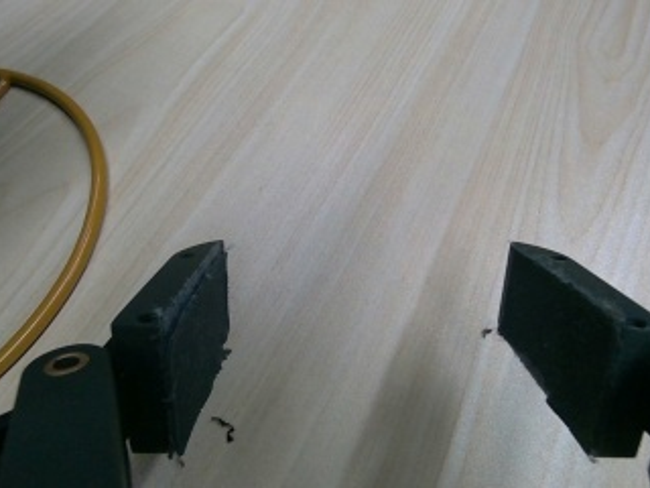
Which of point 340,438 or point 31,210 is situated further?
point 31,210

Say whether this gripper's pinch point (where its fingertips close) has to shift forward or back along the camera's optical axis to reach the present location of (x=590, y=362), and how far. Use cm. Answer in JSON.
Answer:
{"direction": "back", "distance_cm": 4.2}

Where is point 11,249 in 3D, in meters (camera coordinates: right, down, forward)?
(-0.107, 0.002, 0.150)

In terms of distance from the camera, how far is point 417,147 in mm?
165

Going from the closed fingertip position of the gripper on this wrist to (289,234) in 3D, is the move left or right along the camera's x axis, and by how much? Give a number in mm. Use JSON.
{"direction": "left", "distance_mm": 22}

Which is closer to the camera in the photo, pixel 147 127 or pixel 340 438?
pixel 340 438

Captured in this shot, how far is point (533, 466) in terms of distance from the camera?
114 mm

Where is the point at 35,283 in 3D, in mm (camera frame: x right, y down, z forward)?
(-94, 13, 143)

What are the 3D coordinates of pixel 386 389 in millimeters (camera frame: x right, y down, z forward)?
(18, 41, 125)

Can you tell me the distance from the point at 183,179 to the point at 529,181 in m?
0.124

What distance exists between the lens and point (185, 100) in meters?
0.180

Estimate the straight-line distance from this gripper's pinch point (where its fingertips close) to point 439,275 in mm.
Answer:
38

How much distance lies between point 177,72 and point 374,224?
111 millimetres

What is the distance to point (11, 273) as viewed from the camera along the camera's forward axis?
14.5 cm

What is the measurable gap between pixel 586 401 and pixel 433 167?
10.3 centimetres

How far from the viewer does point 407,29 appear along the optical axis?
0.196m

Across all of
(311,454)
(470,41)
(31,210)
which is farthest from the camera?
(470,41)

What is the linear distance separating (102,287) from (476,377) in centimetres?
11.9

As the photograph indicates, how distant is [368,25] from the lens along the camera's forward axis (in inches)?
7.82

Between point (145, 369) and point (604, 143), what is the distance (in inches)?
6.77

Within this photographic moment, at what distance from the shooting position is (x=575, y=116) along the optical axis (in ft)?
0.556

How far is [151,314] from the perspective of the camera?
0.231ft

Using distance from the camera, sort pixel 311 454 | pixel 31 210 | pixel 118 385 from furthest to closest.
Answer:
pixel 31 210 → pixel 311 454 → pixel 118 385

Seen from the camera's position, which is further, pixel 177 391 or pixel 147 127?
pixel 147 127

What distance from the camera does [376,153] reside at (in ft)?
0.538

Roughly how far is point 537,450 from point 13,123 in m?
0.218

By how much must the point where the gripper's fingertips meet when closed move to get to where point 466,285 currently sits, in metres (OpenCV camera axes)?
(0.034, 0.006, 0.025)
